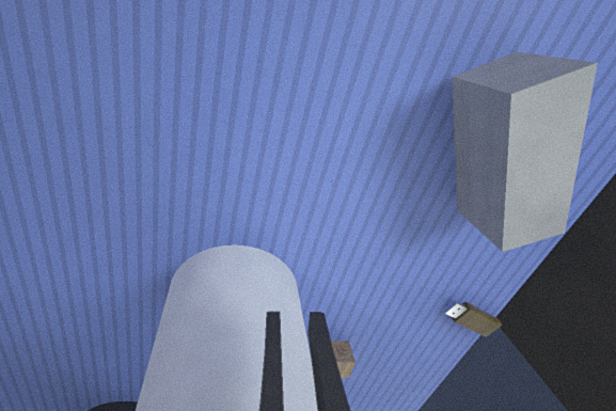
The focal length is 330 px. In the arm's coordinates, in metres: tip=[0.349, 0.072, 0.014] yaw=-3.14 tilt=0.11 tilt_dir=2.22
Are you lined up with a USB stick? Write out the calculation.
USB stick: pixel (472, 317)
Spot straight below the gripper: (275, 204)
Offset right in the picture ≈ 0.153 m
Offset up in the picture ≈ -0.095 m
Picture right, in the arm's axes = (cos(yaw), sin(yaw)) = (cos(-3.14), sin(-3.14)) = (-1.000, -0.002)
Picture up, in the arm's axes = (-sin(yaw), cos(yaw)) = (0.002, -1.000)
Move = offset right * picture right + offset up * picture up = 0.153 * (-1.000, -0.002) + (-0.095) * (0.002, -1.000) = (-0.153, 0.095) m
Goal = tip + move = (0.349, 0.072) + (-0.153, 0.095) = (0.196, 0.167) m
Length of the move = sqrt((-0.153)^2 + 0.095^2) = 0.180 m
Lined up (within 0.02 m)? 0.180 >= 0.02, so no
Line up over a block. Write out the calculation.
Block: pixel (520, 144)
Spot straight below the gripper: (275, 204)
Offset right in the picture ≈ 0.097 m
Offset up in the picture ≈ 0.050 m
Picture right, in the arm's axes = (cos(yaw), sin(yaw)) = (cos(-3.14), sin(-3.14)) = (-1.000, -0.002)
Picture up, in the arm's axes = (-sin(yaw), cos(yaw)) = (0.002, -1.000)
Move = offset right * picture right + offset up * picture up = 0.097 * (-1.000, -0.002) + 0.050 * (0.002, -1.000) = (-0.097, -0.050) m
Goal = tip + move = (0.349, 0.072) + (-0.097, -0.050) = (0.252, 0.022) m
Length of the move = sqrt((-0.097)^2 + (-0.050)^2) = 0.109 m
Lined up before moving (within 0.02 m)? 0.109 >= 0.02, so no
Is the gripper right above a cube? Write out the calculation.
Cube: pixel (344, 357)
Spot straight below the gripper: (275, 204)
Offset right in the picture ≈ 0.056 m
Offset up in the picture ≈ -0.127 m
Picture right, in the arm's axes = (cos(yaw), sin(yaw)) = (cos(-3.14), sin(-3.14)) = (-1.000, -0.002)
Picture up, in the arm's axes = (-sin(yaw), cos(yaw)) = (0.002, -1.000)
Move = offset right * picture right + offset up * picture up = 0.056 * (-1.000, -0.002) + (-0.127) * (0.002, -1.000) = (-0.056, 0.127) m
Goal = tip + move = (0.349, 0.072) + (-0.056, 0.127) = (0.293, 0.199) m
Length of the move = sqrt((-0.056)^2 + 0.127^2) = 0.139 m
Lined up (within 0.02 m)? 0.139 >= 0.02, so no
